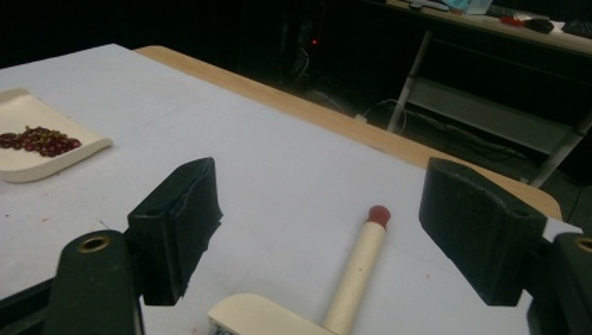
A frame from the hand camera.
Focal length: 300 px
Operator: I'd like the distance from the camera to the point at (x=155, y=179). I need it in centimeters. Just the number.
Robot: 32.3
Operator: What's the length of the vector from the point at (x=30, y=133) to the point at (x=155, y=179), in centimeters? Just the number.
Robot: 16.7
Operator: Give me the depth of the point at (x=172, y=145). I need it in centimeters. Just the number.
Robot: 37.2
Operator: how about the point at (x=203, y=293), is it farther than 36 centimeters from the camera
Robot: no
